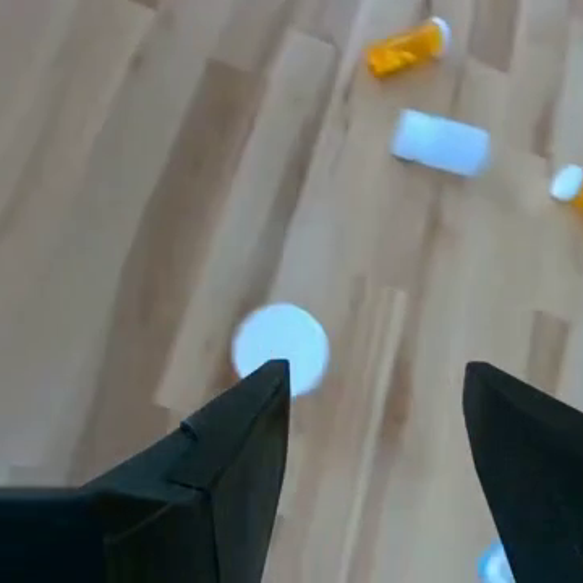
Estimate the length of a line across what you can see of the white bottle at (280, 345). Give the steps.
Actual size ~ 4.7 cm
Edges: (234, 330), (328, 362)
Apparent size = sqrt((328 - 234)**2 + (362 - 330)**2) = 99 px
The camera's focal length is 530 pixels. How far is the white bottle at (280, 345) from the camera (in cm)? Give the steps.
Depth = focal length * actual size / apparent size = 530 * 4.7 / 99 = 25.2 cm
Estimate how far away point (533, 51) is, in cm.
44.2
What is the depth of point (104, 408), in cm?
28.4
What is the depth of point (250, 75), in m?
0.36
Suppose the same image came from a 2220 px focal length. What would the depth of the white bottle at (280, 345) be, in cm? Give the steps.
Depth = focal length * actual size / apparent size = 2220 * 4.7 / 99 = 105.4 cm
